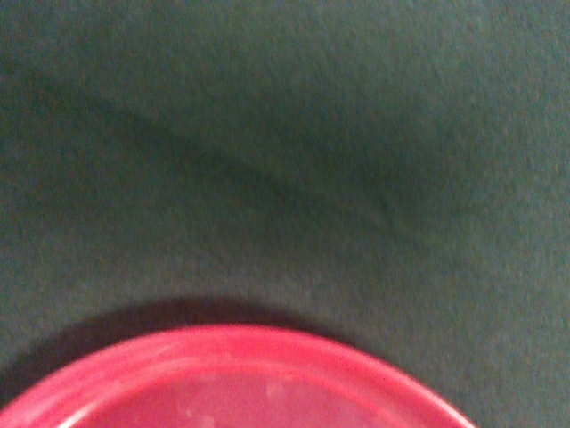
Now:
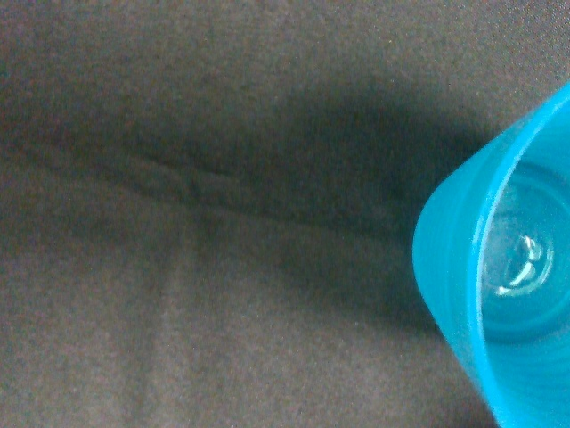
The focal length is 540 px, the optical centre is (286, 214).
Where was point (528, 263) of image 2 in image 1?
out of view
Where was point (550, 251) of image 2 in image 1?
out of view
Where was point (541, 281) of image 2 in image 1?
out of view
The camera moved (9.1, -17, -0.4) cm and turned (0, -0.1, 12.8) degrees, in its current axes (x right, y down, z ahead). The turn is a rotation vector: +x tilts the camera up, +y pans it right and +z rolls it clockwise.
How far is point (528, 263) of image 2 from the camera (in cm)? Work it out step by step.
In image 1: out of view, so can't triangulate
Estimated depth ≈ 16.1 cm
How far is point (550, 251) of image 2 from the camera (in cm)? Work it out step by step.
In image 1: out of view, so can't triangulate
Estimated depth ≈ 16.1 cm
